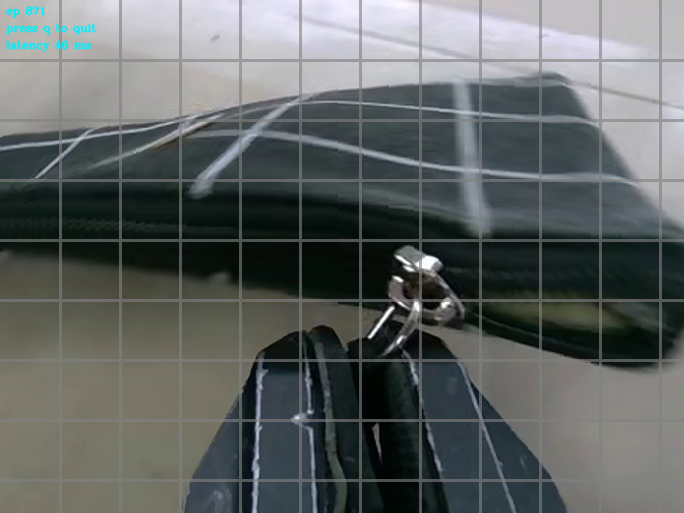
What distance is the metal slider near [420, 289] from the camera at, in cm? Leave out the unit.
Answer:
8.6
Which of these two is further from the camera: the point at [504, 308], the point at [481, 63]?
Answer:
point at [481, 63]
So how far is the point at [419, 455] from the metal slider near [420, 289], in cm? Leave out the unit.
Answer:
2.7
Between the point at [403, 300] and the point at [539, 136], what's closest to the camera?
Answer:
point at [403, 300]
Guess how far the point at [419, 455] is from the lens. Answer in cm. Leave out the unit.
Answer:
6.5
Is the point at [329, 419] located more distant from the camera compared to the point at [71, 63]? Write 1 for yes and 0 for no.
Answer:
0
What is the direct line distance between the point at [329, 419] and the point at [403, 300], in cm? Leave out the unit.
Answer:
2.3
